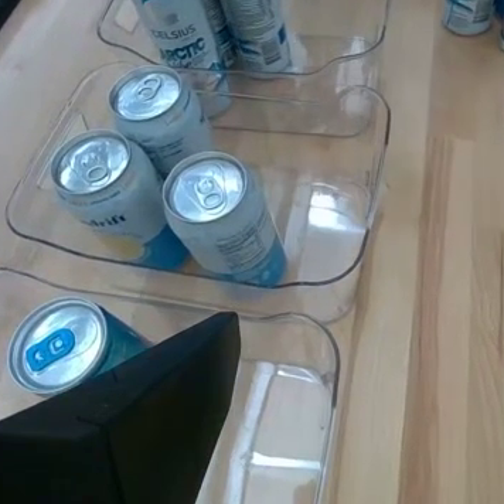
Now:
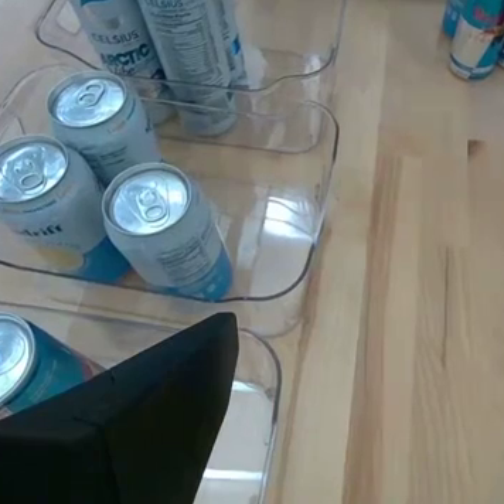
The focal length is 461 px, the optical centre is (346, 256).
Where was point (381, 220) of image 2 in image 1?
[433, 205]
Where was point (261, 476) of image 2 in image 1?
[318, 462]
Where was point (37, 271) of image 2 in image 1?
[102, 260]
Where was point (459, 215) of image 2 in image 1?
out of view
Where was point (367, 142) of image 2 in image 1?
[416, 126]
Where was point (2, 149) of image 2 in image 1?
[70, 144]
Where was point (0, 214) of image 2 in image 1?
[70, 206]
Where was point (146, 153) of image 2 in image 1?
[202, 143]
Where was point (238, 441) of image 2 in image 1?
[294, 425]
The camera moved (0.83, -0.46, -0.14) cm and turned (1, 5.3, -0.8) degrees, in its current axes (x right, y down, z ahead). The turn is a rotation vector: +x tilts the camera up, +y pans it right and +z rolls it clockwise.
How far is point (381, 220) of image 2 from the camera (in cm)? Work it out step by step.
In image 1: (433, 205)
Lens distortion: small
With the camera's turn undone = (433, 205) rotated by (-1, -5.3, 0.8) degrees = (390, 215)
Shift in x = 390 - 381 = 9 px, too small to triangulate
Estimated depth ≈ 43.2 cm
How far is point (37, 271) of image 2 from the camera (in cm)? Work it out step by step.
In image 1: (102, 260)
Lens distortion: small
With the camera's turn undone = (102, 260) rotated by (-1, -5.3, 0.8) degrees = (44, 265)
Shift in x = 44 - 37 = 7 px, too small to triangulate
Estimated depth ≈ 39.1 cm
